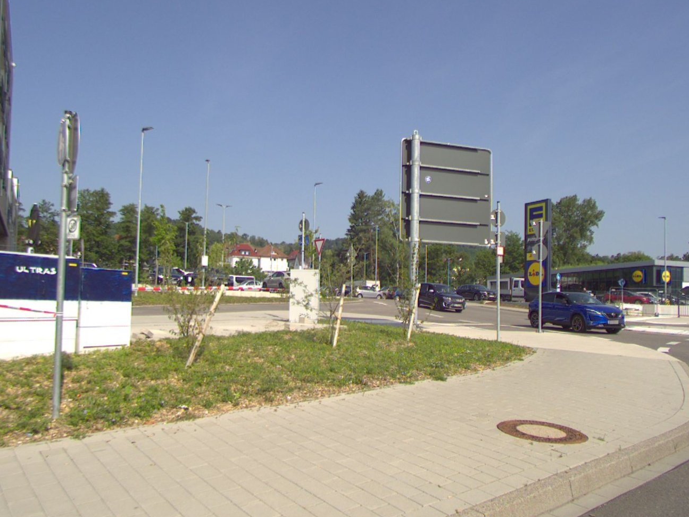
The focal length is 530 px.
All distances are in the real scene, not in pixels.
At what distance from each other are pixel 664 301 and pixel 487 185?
130 feet

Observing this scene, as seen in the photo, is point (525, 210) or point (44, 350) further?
point (525, 210)

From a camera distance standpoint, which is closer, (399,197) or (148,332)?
(148,332)

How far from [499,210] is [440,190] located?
359 centimetres

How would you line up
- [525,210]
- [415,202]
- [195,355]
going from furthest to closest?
1. [525,210]
2. [415,202]
3. [195,355]

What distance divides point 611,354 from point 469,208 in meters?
6.65

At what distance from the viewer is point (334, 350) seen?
29.0 ft

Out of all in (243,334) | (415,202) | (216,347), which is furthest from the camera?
(415,202)

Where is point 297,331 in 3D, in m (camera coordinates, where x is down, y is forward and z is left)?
(1.48, 10.94, 0.98)

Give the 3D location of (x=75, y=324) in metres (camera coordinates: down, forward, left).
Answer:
(0.90, 7.22, 3.79)

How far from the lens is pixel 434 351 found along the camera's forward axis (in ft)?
30.2

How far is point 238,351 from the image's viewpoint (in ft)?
26.0

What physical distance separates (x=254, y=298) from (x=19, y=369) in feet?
81.7

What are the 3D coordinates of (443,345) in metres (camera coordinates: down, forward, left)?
(1.58, 9.99, -1.86)

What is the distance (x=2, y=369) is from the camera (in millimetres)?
5771

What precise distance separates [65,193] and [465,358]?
252 inches

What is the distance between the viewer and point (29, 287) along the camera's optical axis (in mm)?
6751

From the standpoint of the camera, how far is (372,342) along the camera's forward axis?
10.1 metres

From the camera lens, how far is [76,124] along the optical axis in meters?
4.75

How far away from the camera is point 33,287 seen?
22.3 ft

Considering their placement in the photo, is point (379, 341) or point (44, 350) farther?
point (379, 341)

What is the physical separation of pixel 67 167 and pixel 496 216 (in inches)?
397

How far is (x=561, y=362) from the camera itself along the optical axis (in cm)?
907
